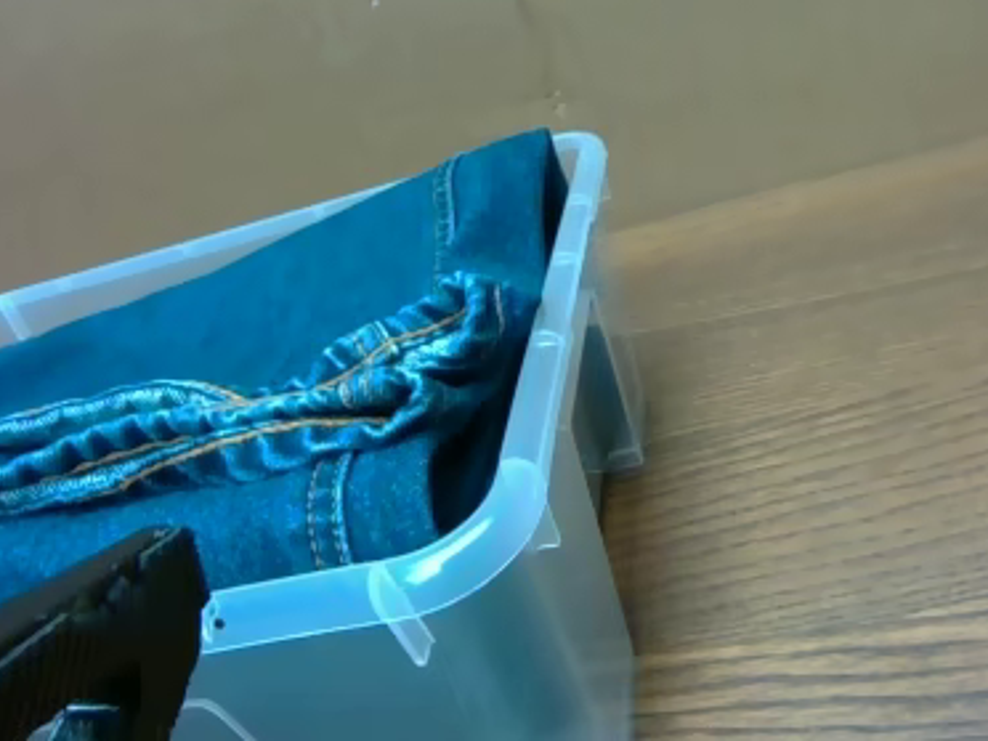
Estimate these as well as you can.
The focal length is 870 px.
Quick one: lateral offset from the jaws to the jeans near (x=160, y=452)? A rough figure will do.
left by 5 inches
Forward distance along the gripper's axis, fingertips to the jeans near (x=160, y=452)? A rough figure will do.
5 inches
